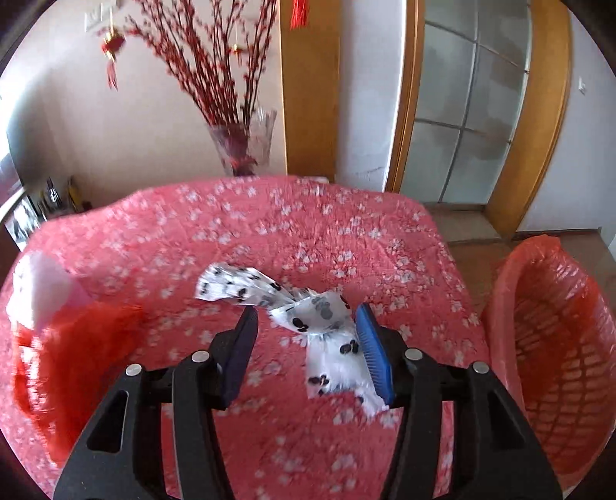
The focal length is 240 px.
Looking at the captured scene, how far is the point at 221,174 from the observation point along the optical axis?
77.8 centimetres

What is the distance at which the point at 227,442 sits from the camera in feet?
0.32

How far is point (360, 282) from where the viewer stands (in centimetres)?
16.8

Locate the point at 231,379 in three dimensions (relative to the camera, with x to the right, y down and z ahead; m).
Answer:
(-0.026, 0.043, 0.068)

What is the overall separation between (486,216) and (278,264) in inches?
68.15

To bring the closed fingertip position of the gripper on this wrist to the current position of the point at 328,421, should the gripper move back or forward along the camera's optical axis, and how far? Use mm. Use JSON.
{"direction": "back", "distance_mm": 22}

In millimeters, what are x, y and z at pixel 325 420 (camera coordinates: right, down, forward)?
(10, 95, 108)

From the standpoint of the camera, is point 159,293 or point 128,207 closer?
point 159,293

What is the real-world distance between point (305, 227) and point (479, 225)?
5.086 ft

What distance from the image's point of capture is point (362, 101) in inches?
24.31

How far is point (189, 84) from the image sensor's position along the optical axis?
297 mm

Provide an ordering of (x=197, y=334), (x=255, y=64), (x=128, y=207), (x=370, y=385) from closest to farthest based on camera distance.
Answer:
(x=370, y=385)
(x=197, y=334)
(x=128, y=207)
(x=255, y=64)

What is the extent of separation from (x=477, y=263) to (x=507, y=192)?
55.0 centimetres

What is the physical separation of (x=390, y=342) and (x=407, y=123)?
77.9cm

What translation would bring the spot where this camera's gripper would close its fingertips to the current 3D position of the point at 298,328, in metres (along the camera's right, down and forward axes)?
(-0.006, 0.009, 0.004)

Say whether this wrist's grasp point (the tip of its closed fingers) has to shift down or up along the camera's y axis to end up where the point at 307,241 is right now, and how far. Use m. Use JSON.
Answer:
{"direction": "up", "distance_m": 0.044}

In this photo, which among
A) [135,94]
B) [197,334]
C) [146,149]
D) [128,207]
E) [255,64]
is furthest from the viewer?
[146,149]

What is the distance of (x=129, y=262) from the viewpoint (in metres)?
0.18

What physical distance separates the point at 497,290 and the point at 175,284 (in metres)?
0.27

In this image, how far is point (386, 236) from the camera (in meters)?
0.20

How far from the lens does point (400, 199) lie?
0.25 m

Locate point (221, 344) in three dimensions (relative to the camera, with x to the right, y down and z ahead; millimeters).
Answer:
(-33, 35, 81)

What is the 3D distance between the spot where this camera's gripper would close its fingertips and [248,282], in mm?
47

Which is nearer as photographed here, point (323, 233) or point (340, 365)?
point (340, 365)

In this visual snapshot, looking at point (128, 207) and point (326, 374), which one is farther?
point (128, 207)

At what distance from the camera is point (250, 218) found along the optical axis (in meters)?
0.21

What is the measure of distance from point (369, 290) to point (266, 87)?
2.195 feet
